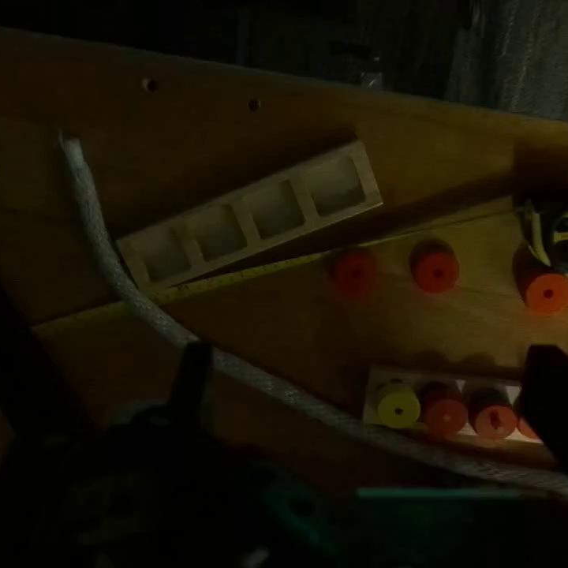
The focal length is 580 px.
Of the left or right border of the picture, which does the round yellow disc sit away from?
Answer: Left
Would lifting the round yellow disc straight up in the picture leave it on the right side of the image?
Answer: Yes
